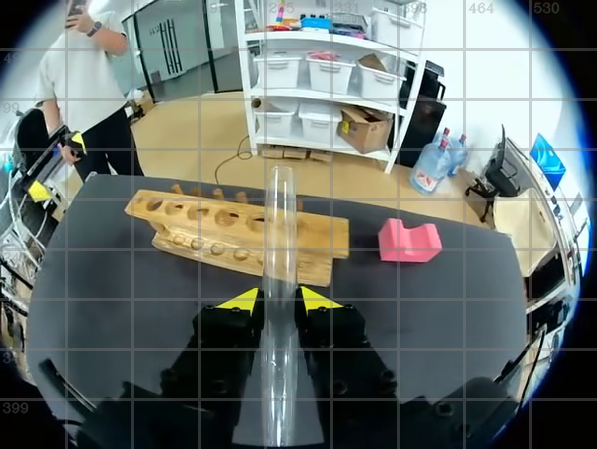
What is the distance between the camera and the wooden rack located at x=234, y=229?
Close to 6 inches.
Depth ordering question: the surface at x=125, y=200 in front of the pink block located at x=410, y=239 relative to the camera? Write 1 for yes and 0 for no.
0
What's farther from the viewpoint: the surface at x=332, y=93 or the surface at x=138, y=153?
The farther one is the surface at x=138, y=153.
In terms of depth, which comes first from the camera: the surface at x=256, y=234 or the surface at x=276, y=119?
The surface at x=256, y=234 sits closer.
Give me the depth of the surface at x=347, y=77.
Looks like 37 inches.
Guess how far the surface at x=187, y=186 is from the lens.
Its depth is about 12 inches.
